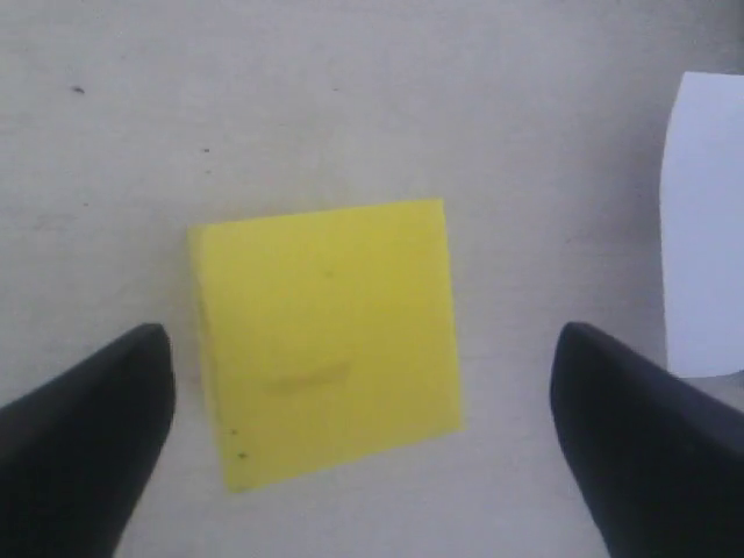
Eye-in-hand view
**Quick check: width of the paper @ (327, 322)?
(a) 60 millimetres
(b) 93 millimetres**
(a)

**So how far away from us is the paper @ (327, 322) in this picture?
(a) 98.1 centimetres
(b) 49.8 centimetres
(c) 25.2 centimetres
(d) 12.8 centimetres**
(d)

